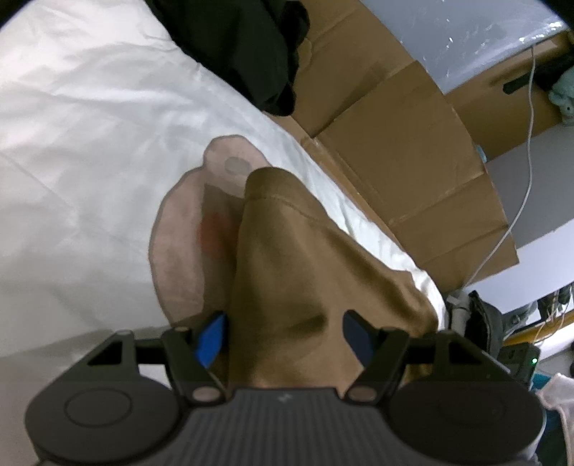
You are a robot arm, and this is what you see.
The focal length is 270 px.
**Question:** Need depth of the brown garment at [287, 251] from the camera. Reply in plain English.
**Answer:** Roughly 0.158 m from the viewpoint.

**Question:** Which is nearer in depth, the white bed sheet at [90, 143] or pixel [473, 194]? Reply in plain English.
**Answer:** Pretty sure it's the white bed sheet at [90, 143].

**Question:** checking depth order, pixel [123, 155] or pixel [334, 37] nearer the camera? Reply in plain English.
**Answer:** Closer: pixel [123, 155]

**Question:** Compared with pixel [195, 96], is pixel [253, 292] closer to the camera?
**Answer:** Yes.

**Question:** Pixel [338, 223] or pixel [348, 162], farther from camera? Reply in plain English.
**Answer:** Pixel [348, 162] is further.

